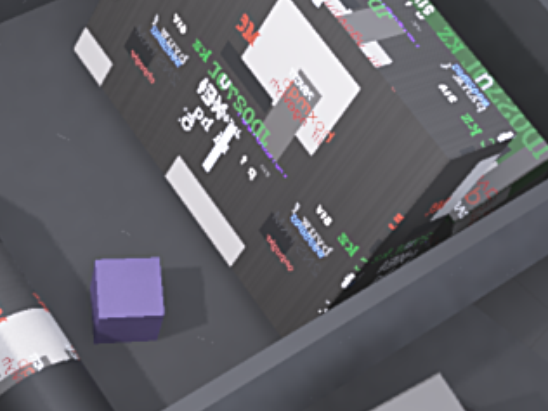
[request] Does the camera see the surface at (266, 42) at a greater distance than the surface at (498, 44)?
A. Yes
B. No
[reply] B. No
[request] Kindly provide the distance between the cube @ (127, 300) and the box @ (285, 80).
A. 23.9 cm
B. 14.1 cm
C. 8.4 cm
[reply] B. 14.1 cm
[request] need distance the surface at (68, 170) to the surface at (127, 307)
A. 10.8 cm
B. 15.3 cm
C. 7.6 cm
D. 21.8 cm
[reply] A. 10.8 cm
